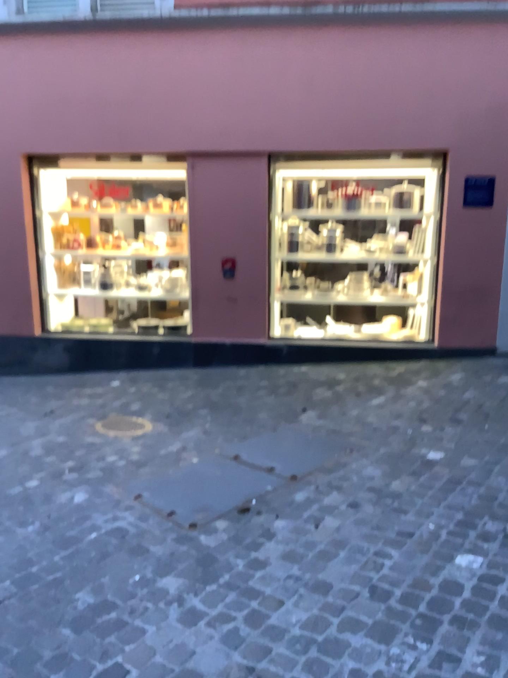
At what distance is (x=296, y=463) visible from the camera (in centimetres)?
338

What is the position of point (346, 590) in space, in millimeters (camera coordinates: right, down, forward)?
(343, 948, 2078)

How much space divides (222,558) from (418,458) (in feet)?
4.82

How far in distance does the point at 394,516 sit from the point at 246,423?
5.74 feet

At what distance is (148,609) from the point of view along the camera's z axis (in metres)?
2.05

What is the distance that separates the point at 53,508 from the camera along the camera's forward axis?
2.93m

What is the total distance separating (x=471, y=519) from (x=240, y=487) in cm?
118

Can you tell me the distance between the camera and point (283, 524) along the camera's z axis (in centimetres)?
263

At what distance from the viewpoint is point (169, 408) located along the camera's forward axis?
477 cm

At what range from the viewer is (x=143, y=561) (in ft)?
7.78

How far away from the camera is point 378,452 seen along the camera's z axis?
11.3 feet

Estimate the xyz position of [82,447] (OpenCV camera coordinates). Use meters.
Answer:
(-1.16, 0.79, 3.86)

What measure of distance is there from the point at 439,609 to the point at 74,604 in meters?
1.31

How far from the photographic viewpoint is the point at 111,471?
3.40 meters

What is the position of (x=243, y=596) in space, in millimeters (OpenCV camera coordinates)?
(-35, 974, 2094)

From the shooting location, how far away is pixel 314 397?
15.8ft
